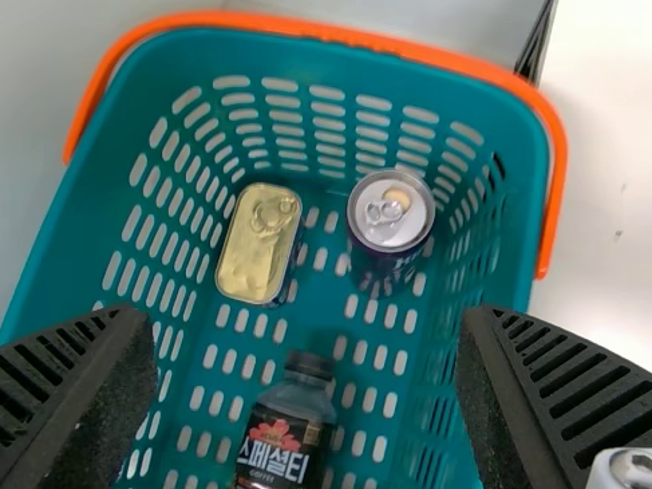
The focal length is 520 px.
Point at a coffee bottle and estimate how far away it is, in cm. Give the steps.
Position in the image: (275, 476)
Endpoints: (237, 455), (320, 477)
Apparent size = √((320 − 237)² + (477 − 455)²) = 86 px
Physical size ≈ 6.3 cm
Distance from the camera = focal length × physical size ÷ apparent size = 520 × 6.3 ÷ 86 = 38.1 cm
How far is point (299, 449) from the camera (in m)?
0.377
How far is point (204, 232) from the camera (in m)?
0.442
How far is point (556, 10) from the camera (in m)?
0.374
